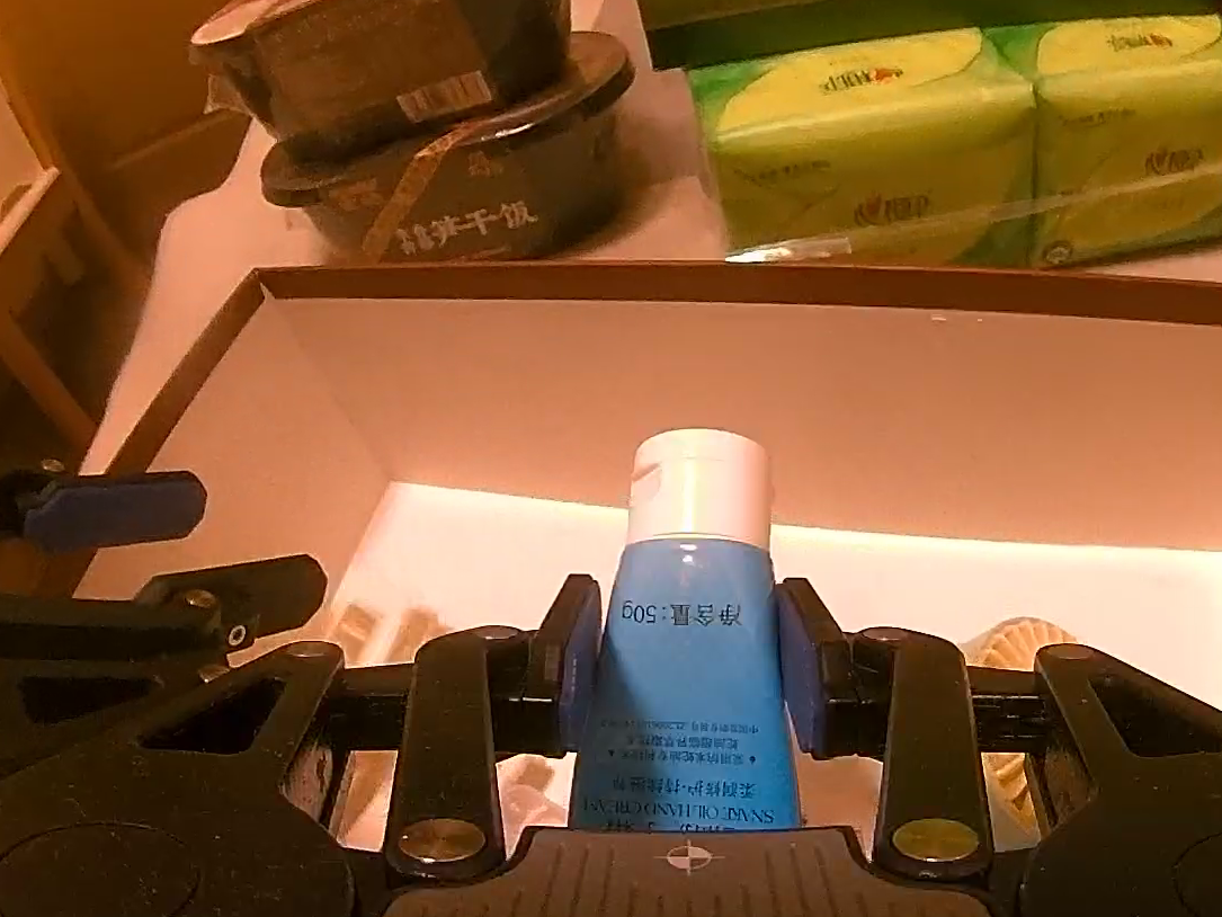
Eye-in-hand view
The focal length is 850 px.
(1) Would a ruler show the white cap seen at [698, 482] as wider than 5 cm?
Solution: No.
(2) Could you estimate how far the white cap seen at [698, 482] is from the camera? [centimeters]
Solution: 14.2
